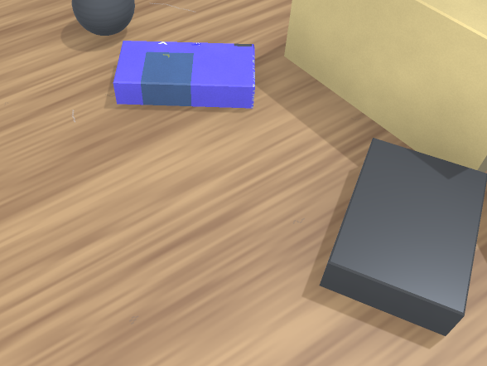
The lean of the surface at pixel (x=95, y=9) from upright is 23°.
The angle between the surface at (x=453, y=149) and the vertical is 0°.
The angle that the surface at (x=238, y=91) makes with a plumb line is 0°.
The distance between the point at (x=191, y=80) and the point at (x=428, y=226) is 0.14m.
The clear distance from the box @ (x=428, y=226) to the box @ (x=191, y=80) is 0.07m.
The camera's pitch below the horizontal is 52°.
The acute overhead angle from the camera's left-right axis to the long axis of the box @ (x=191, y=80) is 0°.
